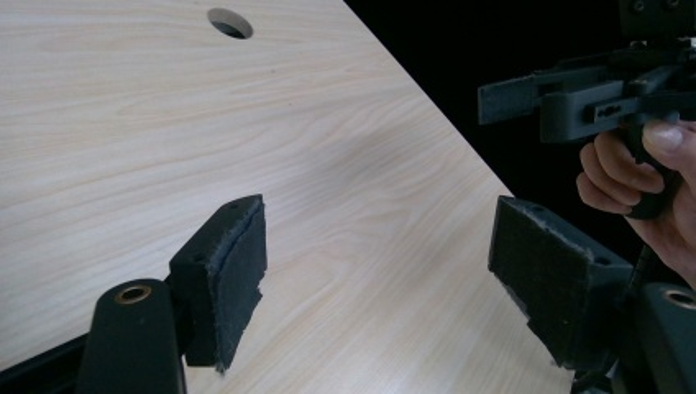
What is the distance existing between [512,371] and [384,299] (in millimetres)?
144

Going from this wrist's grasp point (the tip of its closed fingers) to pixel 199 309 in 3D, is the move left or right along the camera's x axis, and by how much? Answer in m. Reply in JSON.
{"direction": "left", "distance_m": 0.035}

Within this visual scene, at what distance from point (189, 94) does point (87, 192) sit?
0.123 meters

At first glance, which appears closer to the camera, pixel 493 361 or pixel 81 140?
pixel 81 140

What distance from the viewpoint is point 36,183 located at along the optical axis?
0.689 feet

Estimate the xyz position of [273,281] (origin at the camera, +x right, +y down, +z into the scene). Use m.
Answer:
(-0.053, 0.060, 0.252)

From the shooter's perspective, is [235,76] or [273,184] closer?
[273,184]

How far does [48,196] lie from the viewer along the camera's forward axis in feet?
0.686

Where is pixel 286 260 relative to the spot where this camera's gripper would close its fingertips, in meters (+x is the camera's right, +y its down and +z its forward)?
(-0.056, 0.040, 0.153)

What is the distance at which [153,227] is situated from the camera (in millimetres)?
230

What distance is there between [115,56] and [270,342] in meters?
0.257

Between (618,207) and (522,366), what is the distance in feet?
0.574

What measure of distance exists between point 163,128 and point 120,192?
0.216 ft

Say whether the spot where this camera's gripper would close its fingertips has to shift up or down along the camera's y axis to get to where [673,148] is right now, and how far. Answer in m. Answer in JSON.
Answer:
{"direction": "up", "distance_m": 0.034}

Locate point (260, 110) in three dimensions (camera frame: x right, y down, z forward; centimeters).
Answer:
(-8.4, -8.2, 33.8)

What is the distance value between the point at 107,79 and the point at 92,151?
0.072 m

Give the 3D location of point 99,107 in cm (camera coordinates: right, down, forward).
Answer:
(-18.0, -6.5, 25.6)

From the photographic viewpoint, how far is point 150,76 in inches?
11.59

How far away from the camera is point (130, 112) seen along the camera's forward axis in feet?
0.876

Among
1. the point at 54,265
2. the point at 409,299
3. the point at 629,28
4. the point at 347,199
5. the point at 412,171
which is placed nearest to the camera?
the point at 54,265

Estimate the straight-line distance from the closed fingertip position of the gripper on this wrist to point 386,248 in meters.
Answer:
0.216

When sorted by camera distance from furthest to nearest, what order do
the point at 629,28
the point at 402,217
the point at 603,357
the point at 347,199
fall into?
the point at 402,217 → the point at 347,199 → the point at 629,28 → the point at 603,357

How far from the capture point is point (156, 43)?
0.318m

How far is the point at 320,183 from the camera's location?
32.8 centimetres

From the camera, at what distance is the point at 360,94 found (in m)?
0.445

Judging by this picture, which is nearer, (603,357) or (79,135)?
(603,357)

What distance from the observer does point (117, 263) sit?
0.209 m
